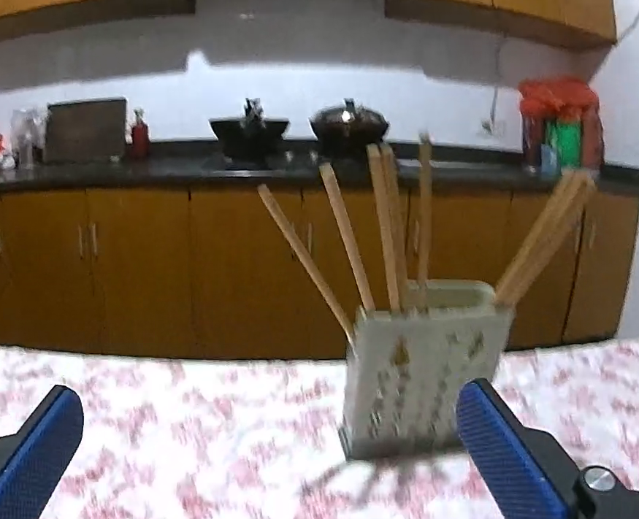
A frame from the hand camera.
* **pixel (461, 36) depth from viewpoint:** 199 cm.
* **viewer distance to the pink floral cloth located at (198, 512):** 30 cm.
* **d(pixel (278, 112), the cream perforated utensil holder located at (422, 366)):** 182 cm.
* **the cream perforated utensil holder located at (422, 366) z-depth:** 35 cm.
